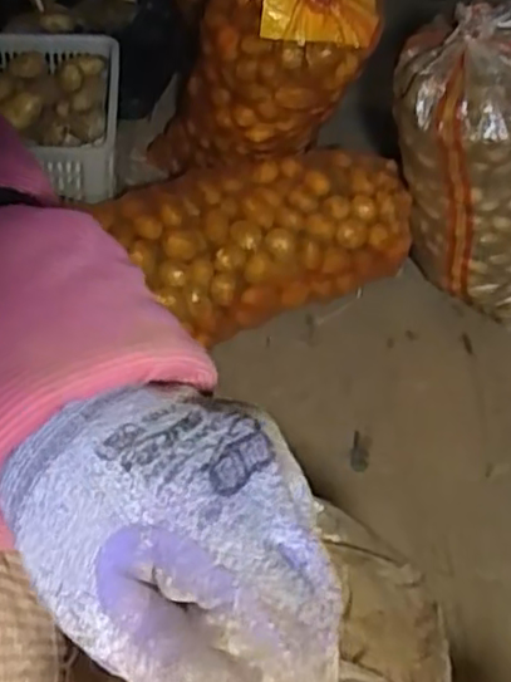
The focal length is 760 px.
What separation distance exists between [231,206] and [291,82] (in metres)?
0.239

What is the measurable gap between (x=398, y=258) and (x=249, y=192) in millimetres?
297

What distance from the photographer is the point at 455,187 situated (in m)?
1.191

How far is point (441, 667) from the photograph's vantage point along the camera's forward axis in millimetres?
553

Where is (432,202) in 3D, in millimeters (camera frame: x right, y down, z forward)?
(285, -235, 1260)

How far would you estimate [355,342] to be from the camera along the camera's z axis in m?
1.452

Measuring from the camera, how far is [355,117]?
1648 mm

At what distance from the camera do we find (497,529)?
4.136ft

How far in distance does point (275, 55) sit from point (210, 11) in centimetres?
14.7

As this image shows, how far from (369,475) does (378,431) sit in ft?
0.266

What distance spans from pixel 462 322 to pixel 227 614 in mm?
1325

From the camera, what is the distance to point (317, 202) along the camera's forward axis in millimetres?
1260

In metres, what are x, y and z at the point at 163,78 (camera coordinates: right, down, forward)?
(-0.193, -0.554, 1.507)

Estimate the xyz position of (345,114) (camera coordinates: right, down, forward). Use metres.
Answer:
(0.196, -0.505, 1.641)

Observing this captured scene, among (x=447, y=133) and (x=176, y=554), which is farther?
(x=447, y=133)

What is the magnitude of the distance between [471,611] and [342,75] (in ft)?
2.580

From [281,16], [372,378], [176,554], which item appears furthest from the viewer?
[372,378]

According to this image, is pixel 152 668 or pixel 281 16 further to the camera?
pixel 281 16

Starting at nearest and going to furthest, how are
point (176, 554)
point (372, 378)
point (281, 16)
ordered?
point (176, 554)
point (281, 16)
point (372, 378)

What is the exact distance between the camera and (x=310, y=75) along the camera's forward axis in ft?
3.560

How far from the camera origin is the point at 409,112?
44.25 inches

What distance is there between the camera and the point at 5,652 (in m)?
0.330
